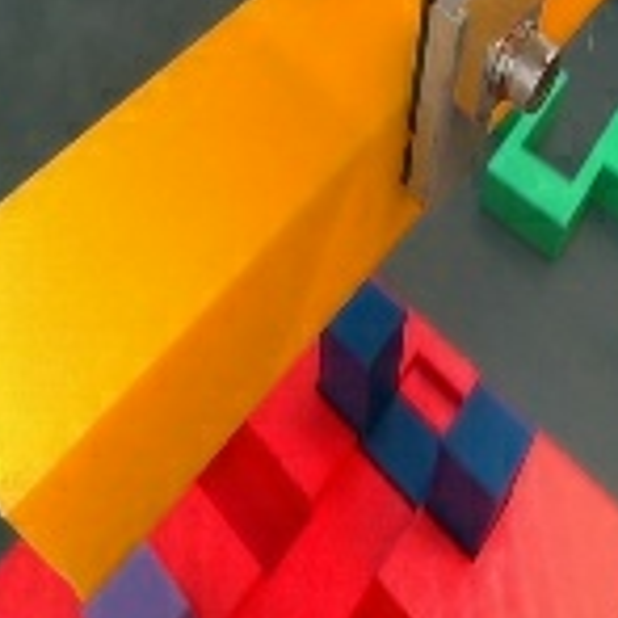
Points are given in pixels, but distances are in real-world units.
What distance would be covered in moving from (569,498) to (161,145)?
0.270 metres

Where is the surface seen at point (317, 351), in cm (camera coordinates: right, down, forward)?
(0.5, 1.7, 36.5)

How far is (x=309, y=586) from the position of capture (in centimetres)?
32.6

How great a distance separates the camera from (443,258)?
1.488ft

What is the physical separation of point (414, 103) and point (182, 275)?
54mm

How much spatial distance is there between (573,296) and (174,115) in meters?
0.368

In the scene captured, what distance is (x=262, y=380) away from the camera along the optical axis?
13.9 centimetres

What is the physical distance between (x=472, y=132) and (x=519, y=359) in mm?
299

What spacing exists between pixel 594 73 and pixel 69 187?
1.651 feet

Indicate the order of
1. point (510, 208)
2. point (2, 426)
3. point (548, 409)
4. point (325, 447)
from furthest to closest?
point (510, 208)
point (548, 409)
point (325, 447)
point (2, 426)

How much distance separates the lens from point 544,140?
49.4cm

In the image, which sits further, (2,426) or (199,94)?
(199,94)

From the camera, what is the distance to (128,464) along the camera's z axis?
0.388 feet

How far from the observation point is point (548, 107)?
47.5cm

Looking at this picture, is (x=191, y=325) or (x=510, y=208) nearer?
(x=191, y=325)

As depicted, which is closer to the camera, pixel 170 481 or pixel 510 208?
pixel 170 481

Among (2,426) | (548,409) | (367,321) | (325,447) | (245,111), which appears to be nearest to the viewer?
(2,426)

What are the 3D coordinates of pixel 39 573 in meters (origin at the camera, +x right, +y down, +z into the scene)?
(-0.127, 0.093, 0.322)

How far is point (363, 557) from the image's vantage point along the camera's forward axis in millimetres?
330

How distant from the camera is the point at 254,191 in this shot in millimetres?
124

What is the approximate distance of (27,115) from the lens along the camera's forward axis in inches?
16.03

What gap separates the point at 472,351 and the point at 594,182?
0.130 meters

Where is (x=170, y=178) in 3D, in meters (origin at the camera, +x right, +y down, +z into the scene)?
(-0.026, -0.019, 0.125)
